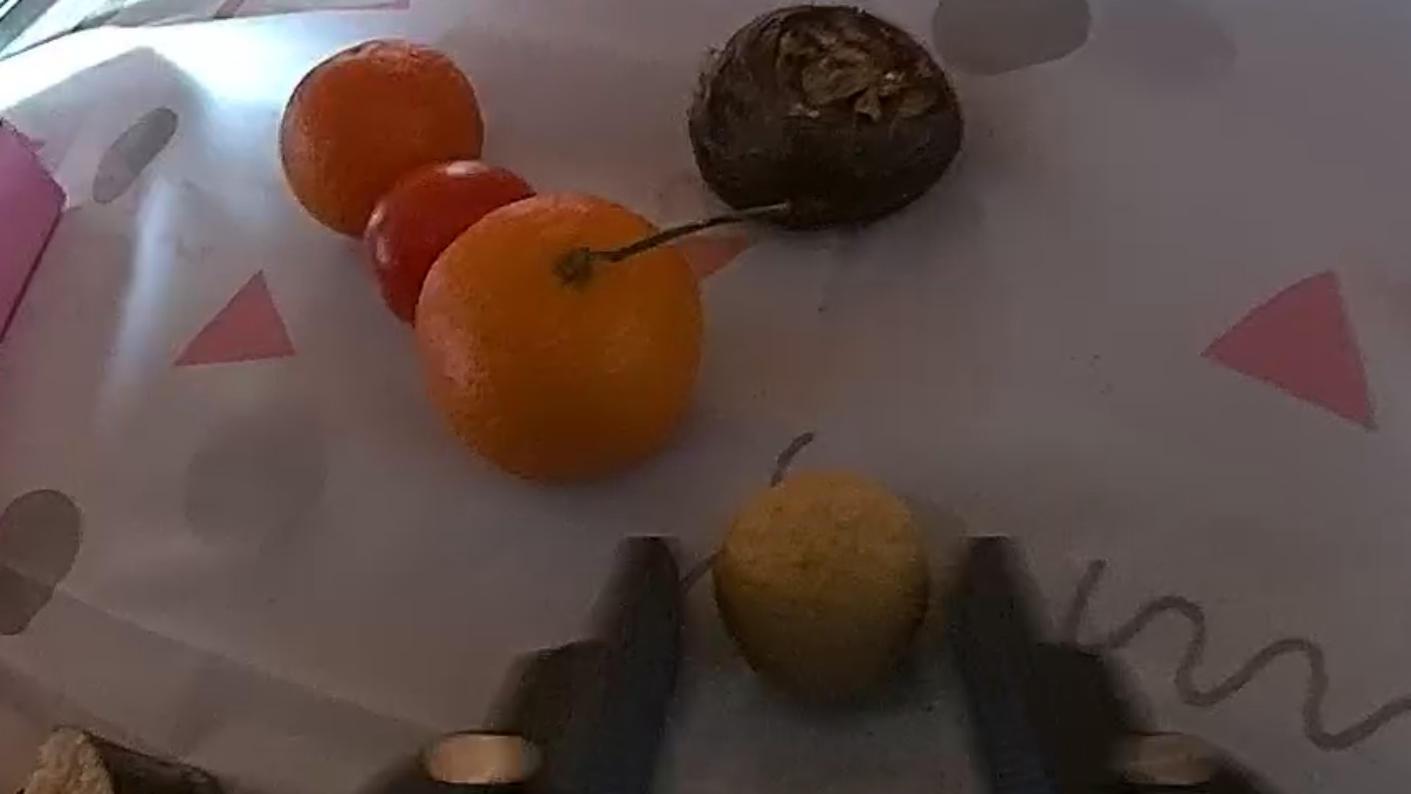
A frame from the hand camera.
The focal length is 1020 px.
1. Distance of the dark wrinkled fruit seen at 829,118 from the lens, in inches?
It's roughly 6.2 inches from the lens.
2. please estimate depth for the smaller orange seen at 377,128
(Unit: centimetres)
Around 16.5 centimetres.
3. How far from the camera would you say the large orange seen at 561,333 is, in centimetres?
I'd say 12.7 centimetres.
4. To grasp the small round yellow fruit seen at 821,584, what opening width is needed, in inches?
Close to 1.0 inches.
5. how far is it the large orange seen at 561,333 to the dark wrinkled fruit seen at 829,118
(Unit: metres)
~0.056 metres
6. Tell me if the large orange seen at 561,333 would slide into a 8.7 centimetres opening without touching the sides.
Yes
